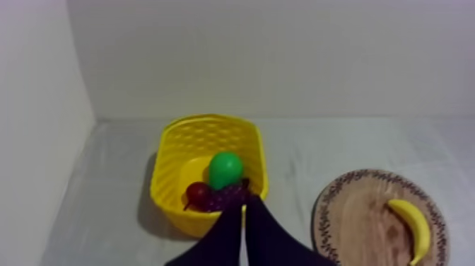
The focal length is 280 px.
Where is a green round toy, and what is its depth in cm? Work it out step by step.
Pixel: (226, 168)
Endpoints: (209, 170), (242, 170)
Apparent size = 242 - 209 = 33 px
Actual size ~ 6.6 cm
Distance = focal length * actual size / apparent size = 280 * 6.6 / 33 = 56.0 cm
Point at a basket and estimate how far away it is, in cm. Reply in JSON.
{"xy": [198, 136], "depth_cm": 58.1}
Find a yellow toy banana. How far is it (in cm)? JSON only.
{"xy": [401, 206], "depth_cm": 50.1}
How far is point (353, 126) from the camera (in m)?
0.73
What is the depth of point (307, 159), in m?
0.64
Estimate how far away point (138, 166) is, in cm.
60.5
